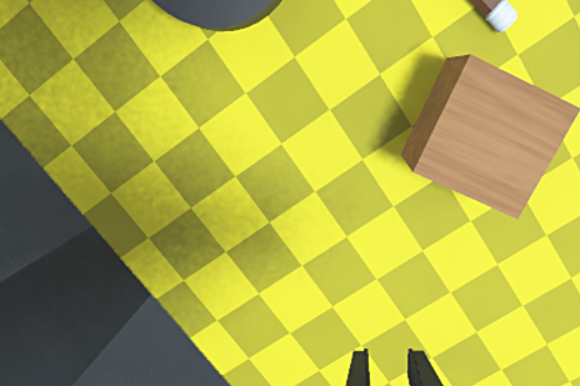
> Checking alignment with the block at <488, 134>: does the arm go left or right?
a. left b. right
b. right
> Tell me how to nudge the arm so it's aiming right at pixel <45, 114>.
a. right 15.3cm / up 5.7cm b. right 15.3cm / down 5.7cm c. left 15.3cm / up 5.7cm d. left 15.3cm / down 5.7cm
c. left 15.3cm / up 5.7cm
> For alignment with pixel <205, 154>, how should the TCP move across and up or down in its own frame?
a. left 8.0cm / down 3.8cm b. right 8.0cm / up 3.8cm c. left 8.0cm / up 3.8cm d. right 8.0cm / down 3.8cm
c. left 8.0cm / up 3.8cm
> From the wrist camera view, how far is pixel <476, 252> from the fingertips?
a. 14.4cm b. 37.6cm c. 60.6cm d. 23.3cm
a. 14.4cm
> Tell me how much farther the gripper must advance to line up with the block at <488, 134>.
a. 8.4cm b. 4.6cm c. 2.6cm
a. 8.4cm
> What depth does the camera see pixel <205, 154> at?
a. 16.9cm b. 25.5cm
b. 25.5cm
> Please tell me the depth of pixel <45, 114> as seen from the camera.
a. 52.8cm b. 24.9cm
b. 24.9cm
